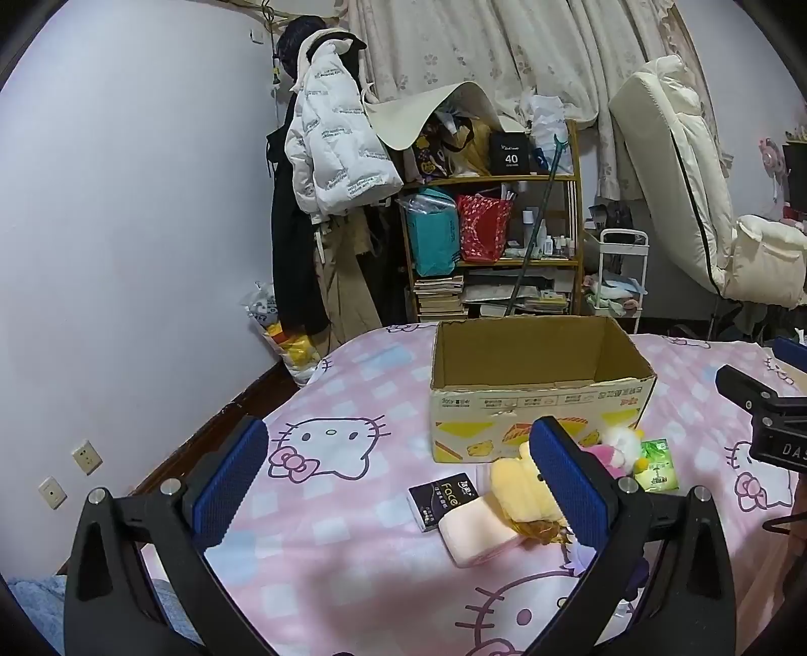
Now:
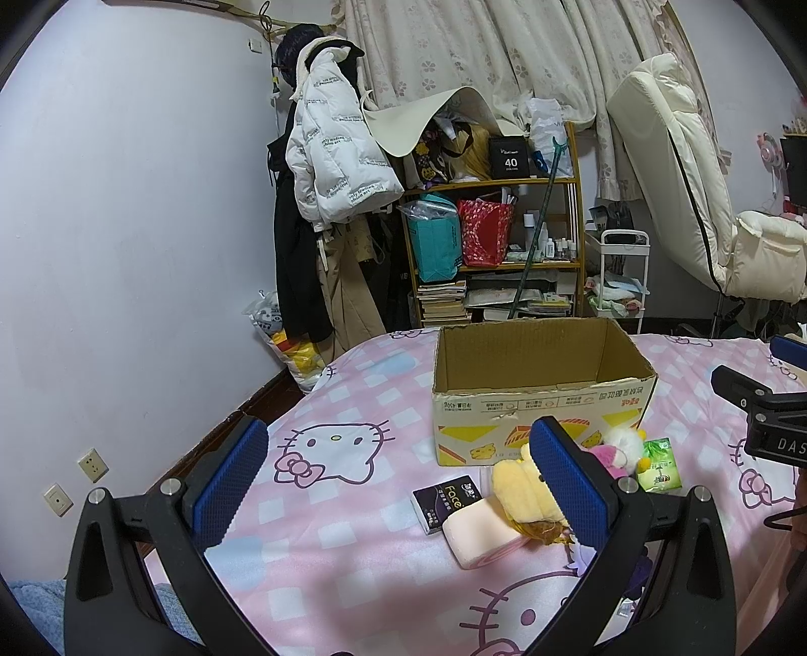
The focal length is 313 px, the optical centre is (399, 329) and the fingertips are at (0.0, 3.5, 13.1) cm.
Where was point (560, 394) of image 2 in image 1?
[559, 393]
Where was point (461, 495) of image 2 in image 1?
[457, 493]
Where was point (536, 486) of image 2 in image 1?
[534, 485]
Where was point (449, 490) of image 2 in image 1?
[445, 488]
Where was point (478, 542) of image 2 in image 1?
[475, 541]
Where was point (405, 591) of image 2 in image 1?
[399, 589]
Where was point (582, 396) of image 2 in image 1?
[582, 395]
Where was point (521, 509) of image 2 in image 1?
[519, 508]
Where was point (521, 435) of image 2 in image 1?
[519, 433]
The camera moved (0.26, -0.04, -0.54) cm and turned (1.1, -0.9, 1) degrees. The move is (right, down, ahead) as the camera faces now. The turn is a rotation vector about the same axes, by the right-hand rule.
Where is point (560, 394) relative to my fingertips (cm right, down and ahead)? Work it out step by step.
Match in image 1: (559, 393)
Lens distortion: too large to triangulate
Depth by eye ~ 25.6 cm
Right of the camera ~ 14.8 cm
Down from the camera ~ 6.1 cm
From the fingertips = (right, down, depth) - fingertips = (14.8, 6.1, 25.6) - (0.0, 3.5, 13.1) = (14.8, 2.6, 12.5) cm
Would closing now pinch that exact spot? no
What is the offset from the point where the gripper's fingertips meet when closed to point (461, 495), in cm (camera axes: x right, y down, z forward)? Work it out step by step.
Match in image 1: (457, 493)
Lens distortion: too large to triangulate
Depth by eye ~ 27.4 cm
Right of the camera ~ 6.1 cm
Down from the camera ~ 16.5 cm
From the fingertips = (right, down, depth) - fingertips = (6.1, 16.5, 27.4) - (0.0, 3.5, 13.1) = (6.1, 13.0, 14.3) cm
Would closing now pinch that exact spot? no
